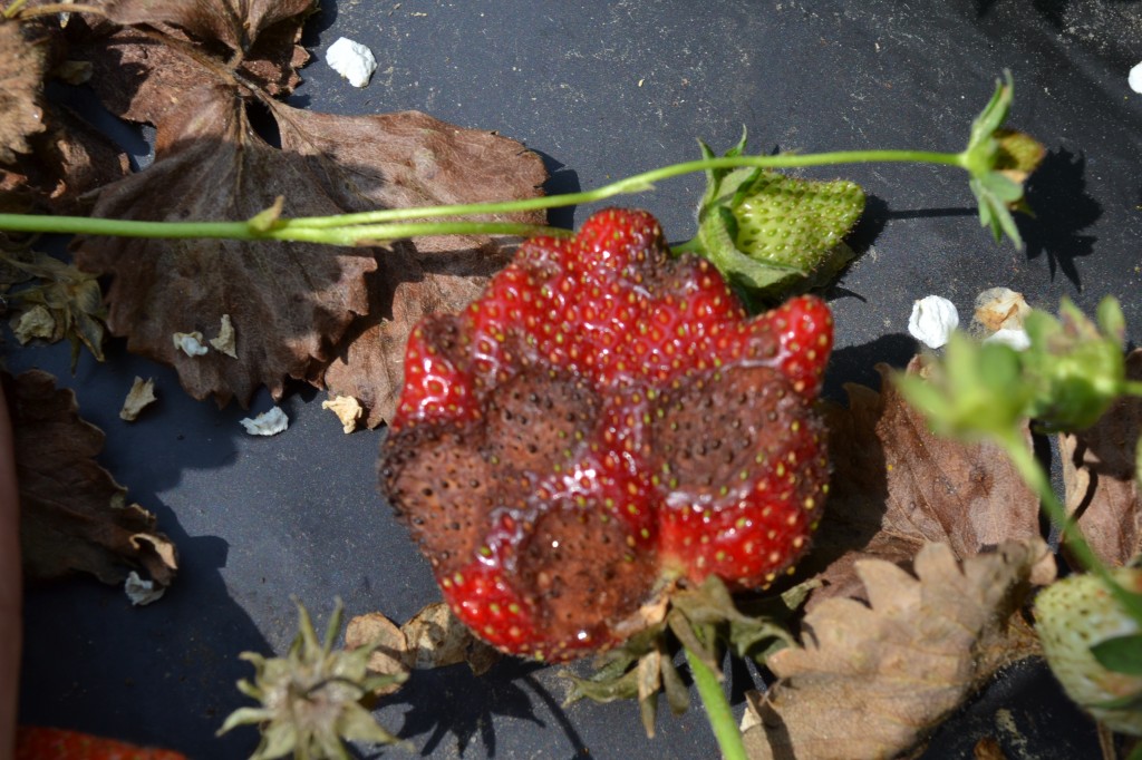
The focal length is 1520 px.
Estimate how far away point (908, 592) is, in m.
0.15
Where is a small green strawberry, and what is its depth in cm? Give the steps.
Pixel: (774, 227)
Opposite edges: (699, 216), (843, 236)
Size in the image = sqrt((843 - 699)**2 + (236 - 216)**2) = 145 px
Physical size ~ 1.6 cm
Depth = focal length * physical size / size in the image = 1520 * 1.6 / 145 = 16.8 cm
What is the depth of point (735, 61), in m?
0.19
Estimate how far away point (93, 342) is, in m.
0.17
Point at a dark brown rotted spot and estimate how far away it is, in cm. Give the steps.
Pixel: (723, 428)
Opposite edges: (654, 465), (794, 392)
Size in the image = sqrt((794 - 654)**2 + (465 - 392)**2) = 158 px
Physical size ~ 1.5 cm
Depth = focal length * physical size / size in the image = 1520 * 1.5 / 158 = 14.4 cm
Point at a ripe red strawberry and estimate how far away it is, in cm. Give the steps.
Pixel: (605, 438)
Opposite edges: (416, 537), (830, 322)
Size in the image = sqrt((830 - 416)**2 + (537 - 322)**2) = 466 px
Physical size ~ 4.5 cm
Depth = focal length * physical size / size in the image = 1520 * 4.5 / 466 = 14.7 cm
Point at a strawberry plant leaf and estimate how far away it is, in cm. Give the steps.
Pixel: (294, 275)
Opposite edges: (79, 262), (534, 193)
Size in the image = sqrt((534 - 79)**2 + (262 - 193)**2) = 460 px
Physical size ~ 5.2 cm
Depth = focal length * physical size / size in the image = 1520 * 5.2 / 460 = 17.2 cm
